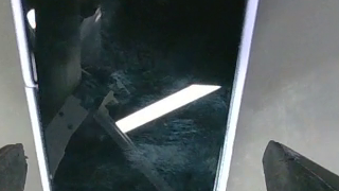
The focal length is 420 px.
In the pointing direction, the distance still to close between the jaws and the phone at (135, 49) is 19 mm.
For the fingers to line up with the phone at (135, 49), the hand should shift 3 mm to the left.
